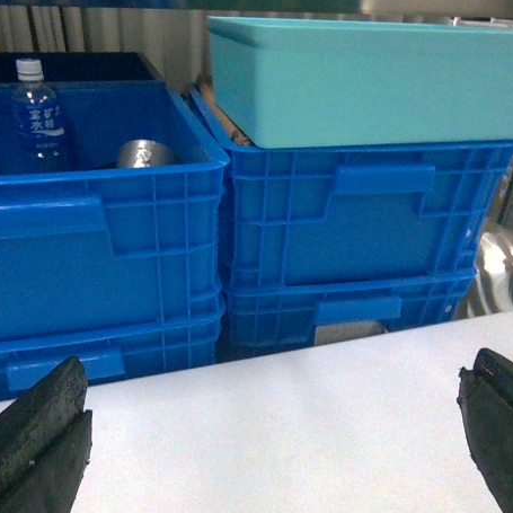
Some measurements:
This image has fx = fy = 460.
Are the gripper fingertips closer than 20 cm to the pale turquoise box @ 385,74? no
